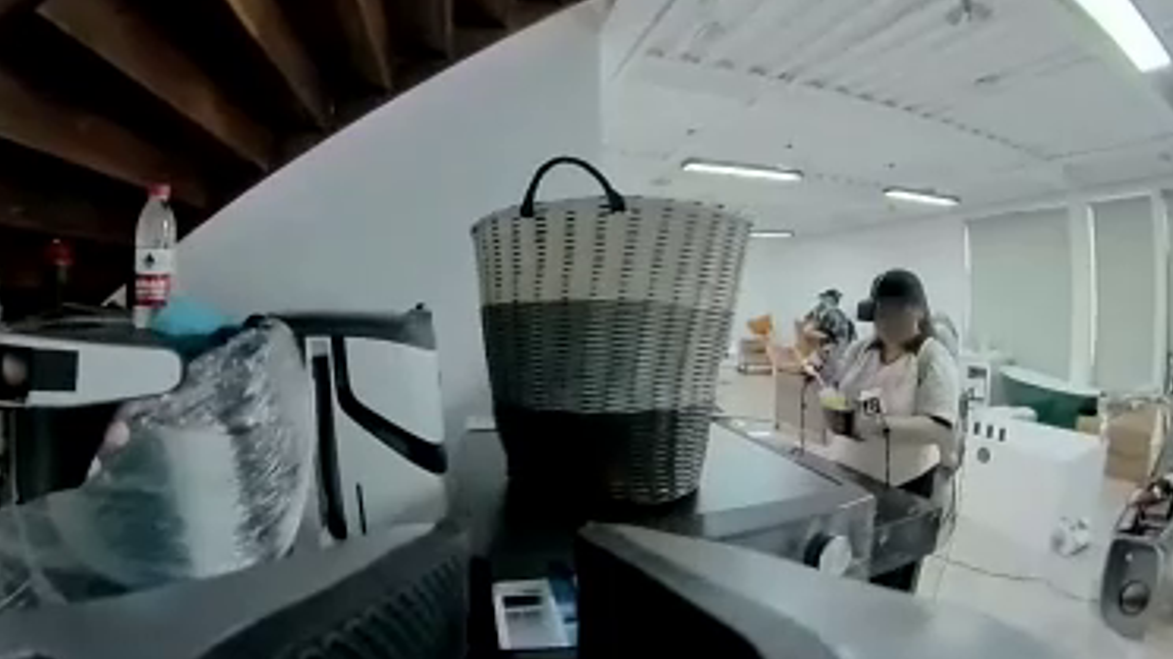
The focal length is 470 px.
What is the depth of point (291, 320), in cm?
131.5
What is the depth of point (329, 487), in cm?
128.0
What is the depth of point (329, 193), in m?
1.784
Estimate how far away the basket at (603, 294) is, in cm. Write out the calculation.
Actual size: about 42.8 cm
Edge pixels: (559, 492), (619, 192)
Apparent size = sqrt((619 - 559)^2 + (492 - 192)^2) = 306 px
Depth = focal length * actual size / apparent size = 470 * 42.8 / 306 = 65.7 cm
